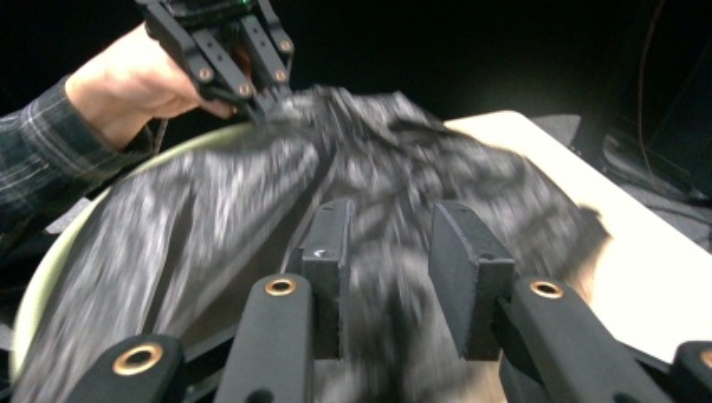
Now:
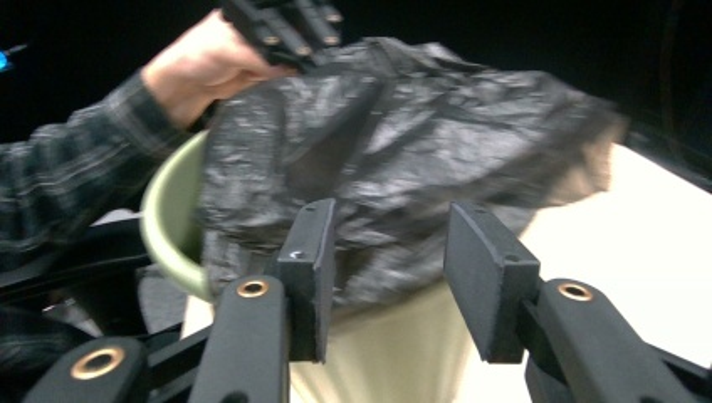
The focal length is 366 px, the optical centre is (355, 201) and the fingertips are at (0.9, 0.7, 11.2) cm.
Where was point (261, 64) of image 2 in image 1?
[197, 96]
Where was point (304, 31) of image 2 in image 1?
[248, 61]
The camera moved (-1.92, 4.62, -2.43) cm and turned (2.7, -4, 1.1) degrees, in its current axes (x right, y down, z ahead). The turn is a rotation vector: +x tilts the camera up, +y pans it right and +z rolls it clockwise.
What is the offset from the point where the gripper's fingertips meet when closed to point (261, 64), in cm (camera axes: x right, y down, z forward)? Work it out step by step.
Match in image 1: (197, 96)
Lens distortion: small
Corrected for the turn = (197, 96) rotated by (-2.7, 4, -1.1) degrees = (226, 120)
Shift in y = 120 - 64 = 56 px
Pixels from centre = 120 - 201 = -81 px
Depth = (focal length * move down - pixels from centre * move ahead) / shift = (366 * 4.62 - (-81) * (-2.43)) / 56 = (1690.92 - 196.83) / 56 = 1494.09 / 56 = 26.7 cm
Right of the camera = (x - centre x) * depth / focal length = (261 - 355) * 26.7 / 366 = -6.9 cm
Down from the camera = (y - centre y) * depth / focal length = (64 - 201) * 26.7 / 366 = -10.0 cm
From the fingertips = (right, down, depth) - fingertips = (-6.9, -10.0, 26.7) - (0.9, 0.7, 11.2) = (-7.8, -10.7, 15.5) cm
Between the fingers? no
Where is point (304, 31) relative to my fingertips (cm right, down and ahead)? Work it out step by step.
Match in image 1: (248, 61)
Lens distortion: small
Corrected for the turn = (248, 61) rotated by (-2.7, 4, -1.1) degrees = (274, 84)
Shift in y = 84 - 31 = 53 px
Pixels from centre = 84 - 201 = -117 px
Depth = (focal length * move down - pixels from centre * move ahead) / shift = (366 * 4.62 - (-117) * (-2.43)) / 53 = (1690.92 - 284.31) / 53 = 1406.61 / 53 = 26.5 cm
Right of the camera = (x - centre x) * depth / focal length = (304 - 355) * 26.5 / 366 = -3.7 cm
Down from the camera = (y - centre y) * depth / focal length = (31 - 201) * 26.5 / 366 = -12.3 cm
From the fingertips = (right, down, depth) - fingertips = (-3.7, -12.3, 26.5) - (0.9, 0.7, 11.2) = (-4.6, -13.0, 15.3) cm
Between the fingers? no
